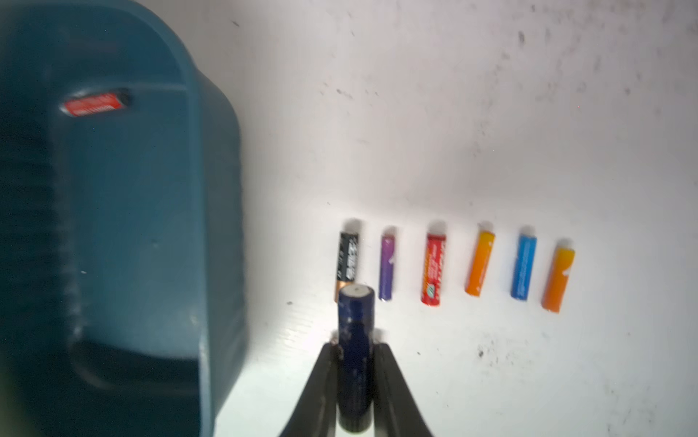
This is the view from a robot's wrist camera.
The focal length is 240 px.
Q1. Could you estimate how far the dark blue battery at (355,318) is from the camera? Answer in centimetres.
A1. 7.9

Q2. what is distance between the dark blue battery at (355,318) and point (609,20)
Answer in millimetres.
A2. 241

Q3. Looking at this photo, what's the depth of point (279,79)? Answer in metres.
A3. 0.171

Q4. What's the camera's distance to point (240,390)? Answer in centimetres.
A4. 19.1

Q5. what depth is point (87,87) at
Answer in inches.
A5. 6.8

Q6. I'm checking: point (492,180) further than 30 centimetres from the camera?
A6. nope

